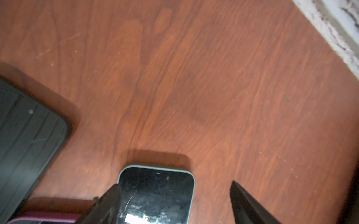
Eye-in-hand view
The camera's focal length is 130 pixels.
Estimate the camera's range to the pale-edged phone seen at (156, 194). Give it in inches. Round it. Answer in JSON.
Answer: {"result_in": 5}
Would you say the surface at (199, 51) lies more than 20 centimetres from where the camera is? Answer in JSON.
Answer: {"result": false}
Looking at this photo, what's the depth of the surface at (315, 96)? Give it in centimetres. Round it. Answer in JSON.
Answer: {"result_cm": 19}
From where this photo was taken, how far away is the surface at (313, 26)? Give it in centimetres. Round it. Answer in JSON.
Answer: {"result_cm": 19}
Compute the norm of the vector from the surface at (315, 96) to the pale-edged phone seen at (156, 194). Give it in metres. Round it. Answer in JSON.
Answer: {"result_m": 0.25}
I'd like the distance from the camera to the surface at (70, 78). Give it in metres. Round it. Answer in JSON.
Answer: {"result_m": 0.11}
